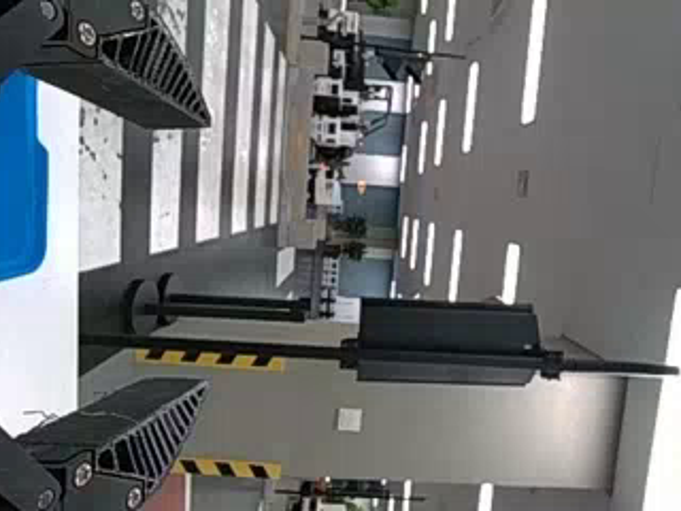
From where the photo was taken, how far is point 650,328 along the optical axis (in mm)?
2276

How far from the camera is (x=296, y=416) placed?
98.71 inches

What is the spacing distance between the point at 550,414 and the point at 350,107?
8.315 m

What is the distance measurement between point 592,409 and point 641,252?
0.921 meters

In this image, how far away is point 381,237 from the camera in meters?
10.501

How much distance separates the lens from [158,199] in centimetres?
266.1

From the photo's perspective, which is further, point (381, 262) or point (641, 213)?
point (381, 262)

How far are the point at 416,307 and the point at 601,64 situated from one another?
2.417m

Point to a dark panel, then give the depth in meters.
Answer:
(445, 343), 1.738 meters

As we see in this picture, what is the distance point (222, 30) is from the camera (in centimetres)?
350.3

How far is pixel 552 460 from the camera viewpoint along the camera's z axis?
2498 millimetres

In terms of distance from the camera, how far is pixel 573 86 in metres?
3.396

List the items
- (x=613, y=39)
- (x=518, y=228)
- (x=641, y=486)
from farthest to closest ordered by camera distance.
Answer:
(x=518, y=228) → (x=613, y=39) → (x=641, y=486)

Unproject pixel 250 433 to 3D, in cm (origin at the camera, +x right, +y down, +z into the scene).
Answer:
(-48.3, 95.8, 251.9)

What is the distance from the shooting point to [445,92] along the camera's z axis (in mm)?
8321

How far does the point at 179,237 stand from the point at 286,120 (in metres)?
4.132

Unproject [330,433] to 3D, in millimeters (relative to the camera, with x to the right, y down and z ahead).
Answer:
(-49, 967, 2512)

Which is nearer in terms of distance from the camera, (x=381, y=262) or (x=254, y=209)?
(x=254, y=209)

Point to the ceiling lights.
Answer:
(535, 64)
